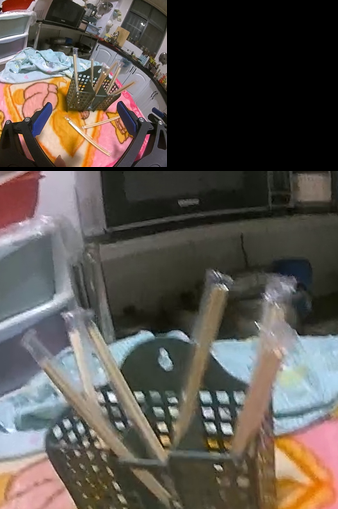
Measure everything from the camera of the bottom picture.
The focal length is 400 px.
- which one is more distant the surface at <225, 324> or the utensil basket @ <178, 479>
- The surface at <225, 324> is farther.
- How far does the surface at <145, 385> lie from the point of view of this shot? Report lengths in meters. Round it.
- It's about 0.34 m away.
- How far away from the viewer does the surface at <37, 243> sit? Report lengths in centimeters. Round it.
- Around 79 cm.
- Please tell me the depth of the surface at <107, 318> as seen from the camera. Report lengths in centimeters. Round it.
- The depth is 83 cm.
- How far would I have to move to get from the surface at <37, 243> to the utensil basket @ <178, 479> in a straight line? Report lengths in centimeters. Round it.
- Around 67 cm, point to point.
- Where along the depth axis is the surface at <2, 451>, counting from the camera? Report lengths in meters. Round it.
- I'd say 0.52 m.
